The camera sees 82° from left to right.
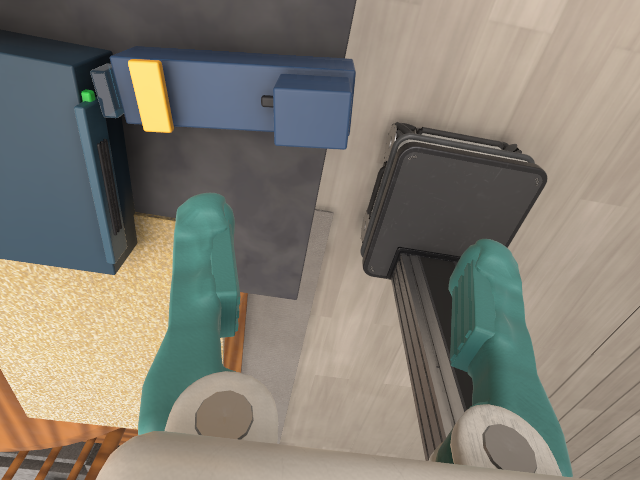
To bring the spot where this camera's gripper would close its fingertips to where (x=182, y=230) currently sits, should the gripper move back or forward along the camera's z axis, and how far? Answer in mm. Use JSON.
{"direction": "back", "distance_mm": 24}

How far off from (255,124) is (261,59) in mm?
48

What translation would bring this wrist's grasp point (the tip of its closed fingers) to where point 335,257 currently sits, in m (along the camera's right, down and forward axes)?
(0.052, 0.068, 1.327)

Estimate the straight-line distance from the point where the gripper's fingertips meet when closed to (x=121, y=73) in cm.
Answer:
25.1

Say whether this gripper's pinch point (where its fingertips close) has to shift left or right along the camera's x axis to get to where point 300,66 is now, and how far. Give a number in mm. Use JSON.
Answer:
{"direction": "left", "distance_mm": 23}

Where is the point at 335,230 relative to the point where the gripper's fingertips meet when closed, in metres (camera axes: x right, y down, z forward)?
(0.048, -0.036, 1.251)

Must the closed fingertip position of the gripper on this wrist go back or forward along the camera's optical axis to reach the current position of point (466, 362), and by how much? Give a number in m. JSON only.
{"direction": "back", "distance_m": 0.026}

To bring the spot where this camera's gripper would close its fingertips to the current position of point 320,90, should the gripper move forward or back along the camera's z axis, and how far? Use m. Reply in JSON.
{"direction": "forward", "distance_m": 0.118}

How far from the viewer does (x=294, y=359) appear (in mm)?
1814

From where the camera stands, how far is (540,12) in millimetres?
953

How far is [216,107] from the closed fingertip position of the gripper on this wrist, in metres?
0.215

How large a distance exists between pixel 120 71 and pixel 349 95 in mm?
173

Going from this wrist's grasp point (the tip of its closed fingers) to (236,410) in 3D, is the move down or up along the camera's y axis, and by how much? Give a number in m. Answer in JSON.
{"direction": "down", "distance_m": 0.028}

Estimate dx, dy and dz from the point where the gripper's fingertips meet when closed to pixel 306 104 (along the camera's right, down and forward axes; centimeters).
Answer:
(-1.8, -9.1, 12.3)

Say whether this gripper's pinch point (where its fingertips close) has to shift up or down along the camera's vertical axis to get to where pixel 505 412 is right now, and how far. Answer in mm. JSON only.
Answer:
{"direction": "down", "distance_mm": 32}

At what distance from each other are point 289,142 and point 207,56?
99mm

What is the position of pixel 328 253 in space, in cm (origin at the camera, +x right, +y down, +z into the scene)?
(3.3, 5.2, 143.9)

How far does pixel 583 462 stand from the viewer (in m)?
2.412

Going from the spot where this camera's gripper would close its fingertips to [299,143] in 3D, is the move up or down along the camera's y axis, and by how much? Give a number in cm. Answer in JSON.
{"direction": "up", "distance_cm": 6.9}

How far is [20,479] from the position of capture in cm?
168.7
